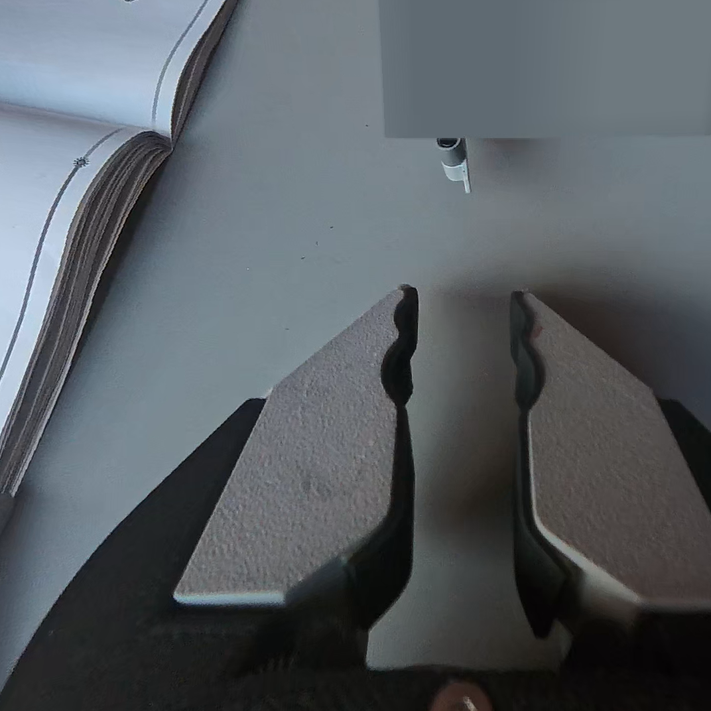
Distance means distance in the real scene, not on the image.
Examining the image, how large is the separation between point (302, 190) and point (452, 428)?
0.312 feet

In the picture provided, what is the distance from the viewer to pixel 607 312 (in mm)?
154

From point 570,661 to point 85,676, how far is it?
5.1 centimetres

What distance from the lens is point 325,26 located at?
20.6cm

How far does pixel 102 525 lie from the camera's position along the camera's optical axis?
0.541 ft

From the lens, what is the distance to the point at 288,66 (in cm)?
20.3

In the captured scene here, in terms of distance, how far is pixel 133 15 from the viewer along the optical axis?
21.3 cm

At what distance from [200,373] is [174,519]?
96mm

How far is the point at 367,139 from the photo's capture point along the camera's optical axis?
0.19m

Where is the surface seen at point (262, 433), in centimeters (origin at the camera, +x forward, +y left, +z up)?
(9.3, 1.4, -1.3)

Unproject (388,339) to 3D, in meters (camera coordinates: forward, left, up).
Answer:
(0.110, -0.008, 0.003)

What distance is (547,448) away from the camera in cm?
8.0

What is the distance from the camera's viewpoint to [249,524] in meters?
0.08

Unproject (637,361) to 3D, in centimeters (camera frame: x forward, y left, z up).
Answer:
(14.7, -8.5, -0.2)

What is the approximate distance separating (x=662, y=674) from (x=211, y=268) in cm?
16.4

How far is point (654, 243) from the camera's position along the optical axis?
157 millimetres
